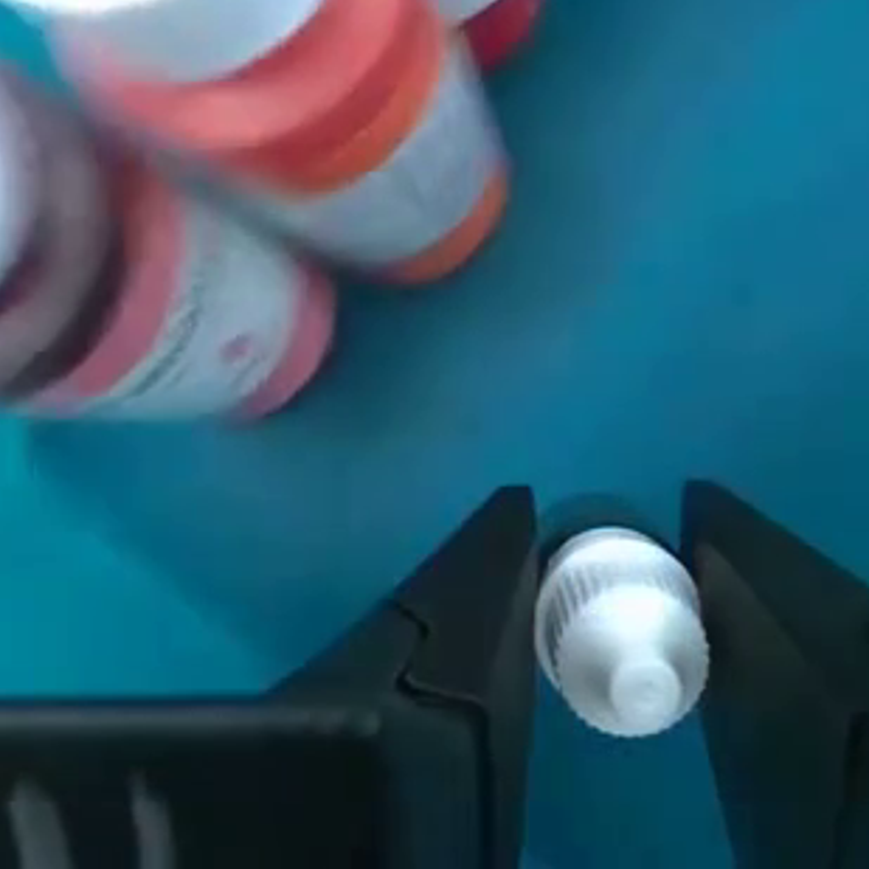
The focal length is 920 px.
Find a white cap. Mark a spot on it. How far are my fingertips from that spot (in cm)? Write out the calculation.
Where the fingertips would meet: pixel (618, 530), depth ≈ 11.0 cm
White cap: pixel (620, 628), depth ≈ 8.2 cm
Ahead = object depth - fingertip depth = 8.2 - 11.0 = -2.8 cm
Right of the fingertips ≈ -0.2 cm
Down from the fingertips ≈ 0.4 cm
Straight-line distance = √(ahead² + right² + down²) = √((-2.8)² + (-0.2)² + 0.4²) = 2.8 cm
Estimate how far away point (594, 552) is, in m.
0.092
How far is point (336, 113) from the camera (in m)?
0.087
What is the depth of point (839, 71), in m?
0.154
